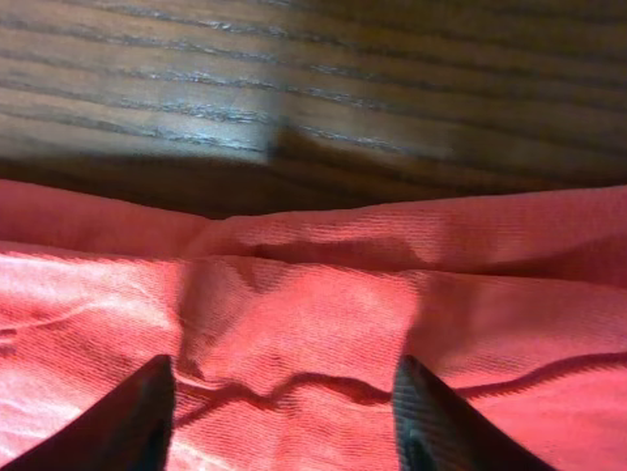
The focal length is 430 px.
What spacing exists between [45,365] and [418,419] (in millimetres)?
91

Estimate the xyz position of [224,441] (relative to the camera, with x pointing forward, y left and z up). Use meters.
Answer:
(0.101, 0.022, -0.050)

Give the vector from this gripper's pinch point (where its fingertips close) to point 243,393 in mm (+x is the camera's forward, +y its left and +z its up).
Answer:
(6, 10, -3)

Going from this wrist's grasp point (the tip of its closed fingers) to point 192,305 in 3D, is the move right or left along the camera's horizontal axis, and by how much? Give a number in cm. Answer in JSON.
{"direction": "left", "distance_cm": 2.0}

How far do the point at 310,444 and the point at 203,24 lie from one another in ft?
0.326

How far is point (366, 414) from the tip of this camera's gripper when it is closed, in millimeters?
22

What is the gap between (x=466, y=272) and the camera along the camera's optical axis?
0.095 metres

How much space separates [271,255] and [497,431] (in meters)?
0.052

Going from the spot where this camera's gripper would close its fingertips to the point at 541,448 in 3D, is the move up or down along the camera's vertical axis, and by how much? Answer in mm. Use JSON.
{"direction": "down", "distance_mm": 20}

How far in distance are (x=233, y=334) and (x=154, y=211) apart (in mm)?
35

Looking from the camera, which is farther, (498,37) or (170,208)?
(170,208)

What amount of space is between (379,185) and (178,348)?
0.061 meters

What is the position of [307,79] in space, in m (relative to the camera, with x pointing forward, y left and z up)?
(0.091, 0.001, 0.034)

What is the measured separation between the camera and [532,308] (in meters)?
0.094

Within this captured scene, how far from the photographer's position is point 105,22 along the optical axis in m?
0.088

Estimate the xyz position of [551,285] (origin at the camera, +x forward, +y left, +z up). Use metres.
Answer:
(0.094, -0.051, -0.011)

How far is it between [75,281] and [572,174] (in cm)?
11.6

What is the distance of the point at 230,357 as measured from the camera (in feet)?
0.323

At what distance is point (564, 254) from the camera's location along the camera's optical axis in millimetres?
95

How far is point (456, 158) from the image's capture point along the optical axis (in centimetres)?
9.6

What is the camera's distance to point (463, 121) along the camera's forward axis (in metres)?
0.092

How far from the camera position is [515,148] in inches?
3.71

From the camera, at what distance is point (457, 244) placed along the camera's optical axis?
9.3cm
